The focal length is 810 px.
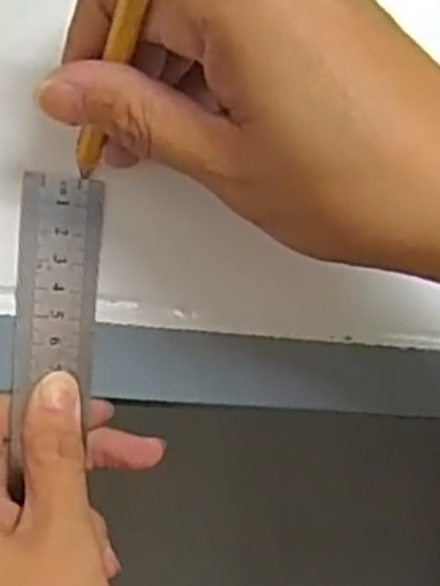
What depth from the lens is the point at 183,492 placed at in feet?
8.71

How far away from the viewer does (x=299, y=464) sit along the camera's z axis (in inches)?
98.88

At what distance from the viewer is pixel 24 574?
0.813 feet

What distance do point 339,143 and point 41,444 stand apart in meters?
0.14

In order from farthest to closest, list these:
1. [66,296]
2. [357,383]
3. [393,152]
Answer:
[357,383], [66,296], [393,152]

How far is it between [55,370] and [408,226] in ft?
0.47

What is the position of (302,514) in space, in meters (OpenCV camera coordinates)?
(0.263, 0.712, 2.516)

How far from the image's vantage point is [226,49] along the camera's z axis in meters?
0.22

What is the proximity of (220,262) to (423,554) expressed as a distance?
223.0 centimetres

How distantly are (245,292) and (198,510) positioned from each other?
243.4 cm

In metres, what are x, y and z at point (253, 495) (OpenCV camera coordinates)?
(0.108, 0.660, 2.564)

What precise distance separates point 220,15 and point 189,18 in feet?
0.04

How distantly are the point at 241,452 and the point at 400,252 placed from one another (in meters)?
2.41

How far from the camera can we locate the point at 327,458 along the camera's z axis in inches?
97.23

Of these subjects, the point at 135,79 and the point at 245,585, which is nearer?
the point at 135,79

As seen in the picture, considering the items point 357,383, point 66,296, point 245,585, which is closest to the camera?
point 66,296

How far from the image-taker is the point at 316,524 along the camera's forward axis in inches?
98.59

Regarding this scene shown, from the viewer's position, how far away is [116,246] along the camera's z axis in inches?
12.18

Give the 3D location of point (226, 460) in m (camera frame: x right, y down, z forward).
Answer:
(0.021, 0.552, 2.611)

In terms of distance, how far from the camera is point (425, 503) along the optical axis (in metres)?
2.31

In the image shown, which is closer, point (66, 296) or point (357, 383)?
point (66, 296)

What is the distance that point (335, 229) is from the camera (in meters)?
0.23

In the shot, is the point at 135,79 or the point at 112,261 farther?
the point at 112,261
